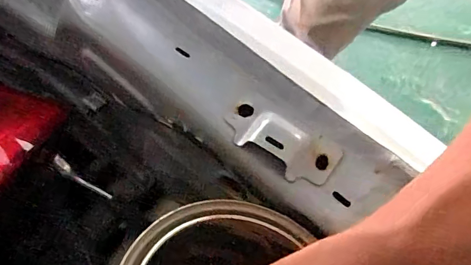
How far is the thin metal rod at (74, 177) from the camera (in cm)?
42.8
